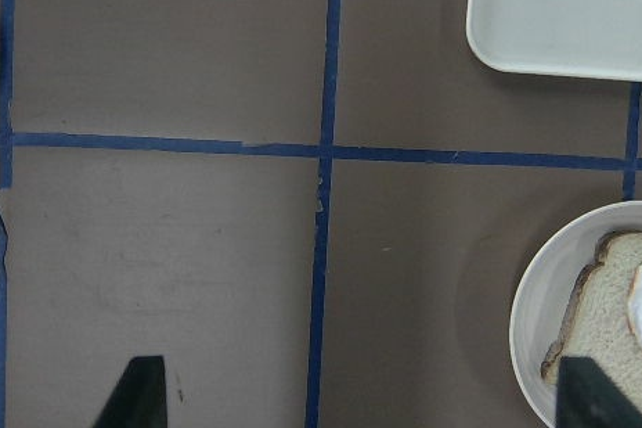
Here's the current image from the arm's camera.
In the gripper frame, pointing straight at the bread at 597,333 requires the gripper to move down.
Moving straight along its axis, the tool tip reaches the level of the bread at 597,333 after 12.6 inches.
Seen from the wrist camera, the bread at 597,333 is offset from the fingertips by 8.1 inches right.
